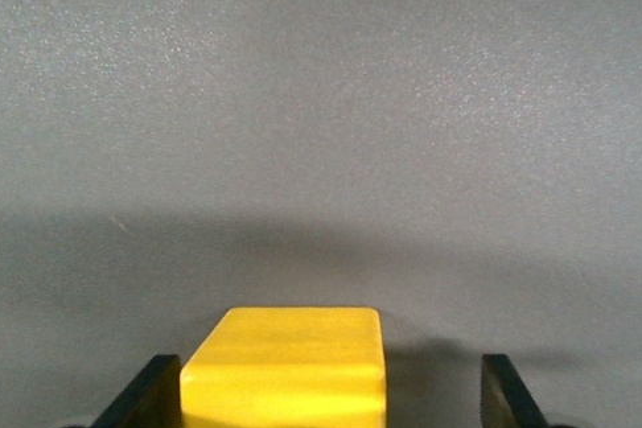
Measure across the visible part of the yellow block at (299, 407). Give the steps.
Actual size ~ 4.7 cm
Endpoints: (182, 407), (385, 407)
Apparent size = 385 - 182 = 203 px
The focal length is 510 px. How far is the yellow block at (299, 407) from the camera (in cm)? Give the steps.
Distance from the camera = focal length * actual size / apparent size = 510 * 4.7 / 203 = 11.8 cm
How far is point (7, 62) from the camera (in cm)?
16.4
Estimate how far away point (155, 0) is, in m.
0.16
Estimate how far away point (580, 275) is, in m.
0.17
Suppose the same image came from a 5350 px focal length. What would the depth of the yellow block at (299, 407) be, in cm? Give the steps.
Distance from the camera = focal length * actual size / apparent size = 5350 * 4.7 / 203 = 123.9 cm
